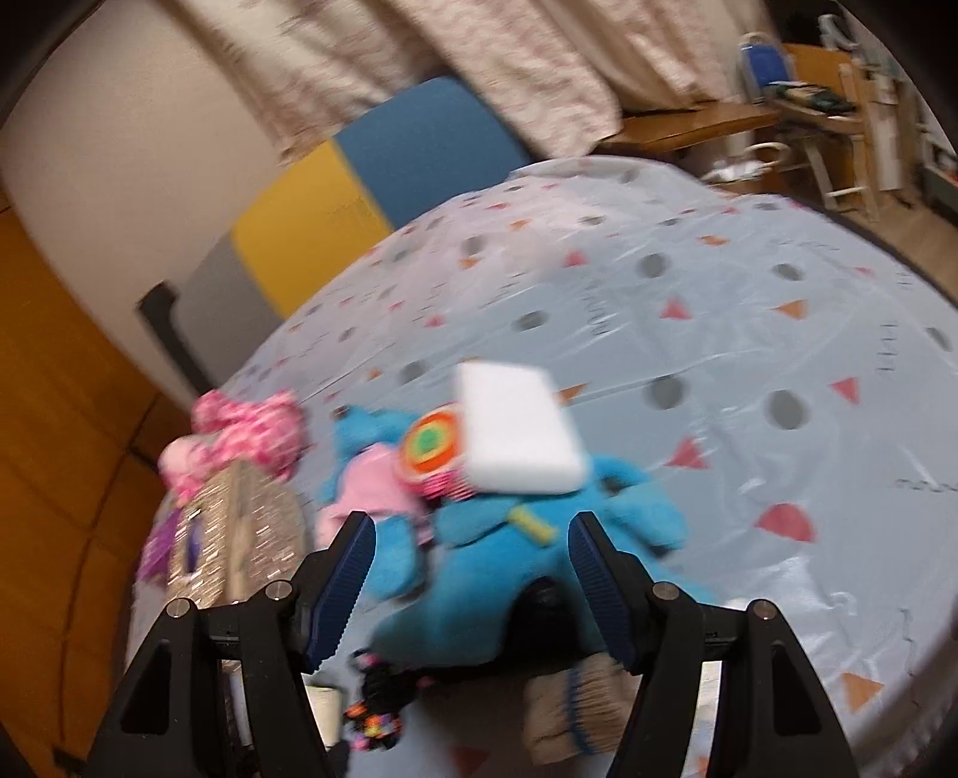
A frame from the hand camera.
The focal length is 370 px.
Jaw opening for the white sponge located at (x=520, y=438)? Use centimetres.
5.6 cm
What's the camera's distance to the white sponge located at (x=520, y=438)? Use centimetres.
16.7 cm
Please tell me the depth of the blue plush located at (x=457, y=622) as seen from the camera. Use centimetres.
16.0 cm
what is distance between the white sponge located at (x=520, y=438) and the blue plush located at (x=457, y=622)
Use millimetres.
95 mm
